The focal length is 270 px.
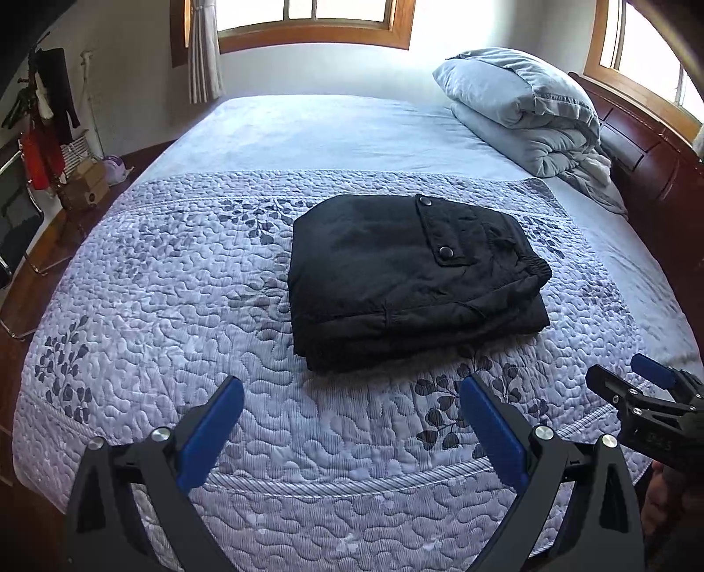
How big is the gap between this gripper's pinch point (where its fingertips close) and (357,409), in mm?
158

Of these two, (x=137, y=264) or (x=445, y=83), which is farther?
(x=445, y=83)

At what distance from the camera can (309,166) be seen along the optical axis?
2.038ft

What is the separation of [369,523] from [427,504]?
0.062 meters

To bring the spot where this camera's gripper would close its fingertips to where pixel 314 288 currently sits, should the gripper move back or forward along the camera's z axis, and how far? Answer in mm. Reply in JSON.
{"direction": "forward", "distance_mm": 138}

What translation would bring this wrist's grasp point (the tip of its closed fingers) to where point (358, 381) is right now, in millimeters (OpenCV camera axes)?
(7, 55, 154)

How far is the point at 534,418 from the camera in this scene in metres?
0.263

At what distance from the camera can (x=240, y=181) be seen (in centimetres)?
55.0

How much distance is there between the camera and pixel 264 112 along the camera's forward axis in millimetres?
898

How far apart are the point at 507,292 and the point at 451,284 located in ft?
0.233

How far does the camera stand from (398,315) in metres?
0.251

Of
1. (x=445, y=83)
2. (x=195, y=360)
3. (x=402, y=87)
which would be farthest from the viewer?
(x=402, y=87)

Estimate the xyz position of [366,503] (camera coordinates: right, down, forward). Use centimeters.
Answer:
(1.4, 20.0, 20.9)

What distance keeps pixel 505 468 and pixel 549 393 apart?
1.013ft

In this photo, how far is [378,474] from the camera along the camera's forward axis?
0.749 feet

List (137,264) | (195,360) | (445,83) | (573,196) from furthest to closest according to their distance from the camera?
(445,83) → (573,196) → (137,264) → (195,360)

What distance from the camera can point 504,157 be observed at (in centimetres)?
80.1

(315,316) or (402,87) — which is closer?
(315,316)

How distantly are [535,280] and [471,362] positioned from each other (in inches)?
5.26

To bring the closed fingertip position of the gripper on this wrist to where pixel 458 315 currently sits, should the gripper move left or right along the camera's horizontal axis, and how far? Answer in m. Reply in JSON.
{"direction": "right", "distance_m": 0.109}

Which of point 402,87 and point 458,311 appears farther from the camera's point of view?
point 402,87

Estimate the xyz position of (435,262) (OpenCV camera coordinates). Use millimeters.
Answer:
(102, -45, 315)

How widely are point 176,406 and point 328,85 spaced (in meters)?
1.945

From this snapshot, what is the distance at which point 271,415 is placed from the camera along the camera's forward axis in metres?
0.249

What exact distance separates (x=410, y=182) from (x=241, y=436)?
24.03 inches

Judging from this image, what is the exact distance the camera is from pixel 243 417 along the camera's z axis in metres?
0.243

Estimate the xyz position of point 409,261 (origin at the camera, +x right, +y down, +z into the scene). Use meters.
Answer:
(0.067, -0.044, 0.307)
